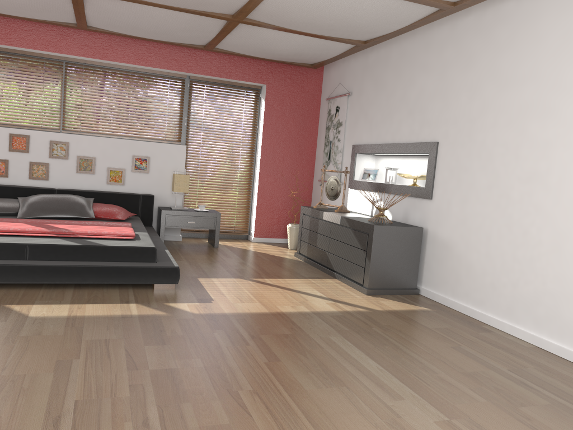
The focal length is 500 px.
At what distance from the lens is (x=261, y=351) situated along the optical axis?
2.75 meters

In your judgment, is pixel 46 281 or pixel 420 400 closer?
pixel 420 400

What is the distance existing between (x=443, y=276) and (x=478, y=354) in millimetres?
1250

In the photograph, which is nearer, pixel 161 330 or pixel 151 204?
pixel 161 330

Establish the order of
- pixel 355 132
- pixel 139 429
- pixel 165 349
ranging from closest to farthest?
pixel 139 429 → pixel 165 349 → pixel 355 132

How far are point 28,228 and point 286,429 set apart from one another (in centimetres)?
300

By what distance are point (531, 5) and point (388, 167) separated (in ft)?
6.95

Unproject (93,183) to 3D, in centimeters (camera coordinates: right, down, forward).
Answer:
(-228, -37, 587)

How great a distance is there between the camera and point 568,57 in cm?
317

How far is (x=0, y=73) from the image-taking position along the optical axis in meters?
5.65

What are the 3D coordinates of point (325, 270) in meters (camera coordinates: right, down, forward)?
(0.40, 0.57, 5.05)

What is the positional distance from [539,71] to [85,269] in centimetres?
349

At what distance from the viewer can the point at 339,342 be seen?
2998 mm

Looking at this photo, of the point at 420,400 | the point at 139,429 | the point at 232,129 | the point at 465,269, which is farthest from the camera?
the point at 232,129

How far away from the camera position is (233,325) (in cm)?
315

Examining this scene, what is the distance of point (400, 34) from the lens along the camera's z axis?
467 cm

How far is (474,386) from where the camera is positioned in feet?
8.29

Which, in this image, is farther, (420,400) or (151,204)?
(151,204)

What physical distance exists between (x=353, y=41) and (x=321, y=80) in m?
1.75

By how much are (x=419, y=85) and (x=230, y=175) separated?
9.59ft

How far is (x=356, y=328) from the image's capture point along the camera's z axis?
331cm

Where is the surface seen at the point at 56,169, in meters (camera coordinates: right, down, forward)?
(-2.65, -0.52, 5.71)

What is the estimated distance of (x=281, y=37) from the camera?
5091 mm
